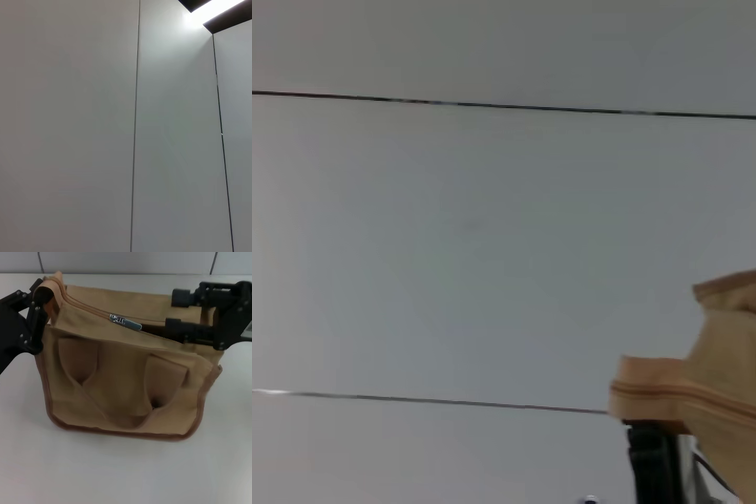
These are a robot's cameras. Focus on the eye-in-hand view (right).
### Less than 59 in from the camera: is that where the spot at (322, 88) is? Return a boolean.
True

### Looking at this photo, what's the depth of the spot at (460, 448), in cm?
Looks like 81.1 cm.

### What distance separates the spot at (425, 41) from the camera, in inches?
28.0 in.

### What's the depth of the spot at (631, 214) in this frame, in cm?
Estimated at 82.8 cm.

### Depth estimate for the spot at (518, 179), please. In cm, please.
It's 84.6 cm away.

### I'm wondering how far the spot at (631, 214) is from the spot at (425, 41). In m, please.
About 0.334 m.

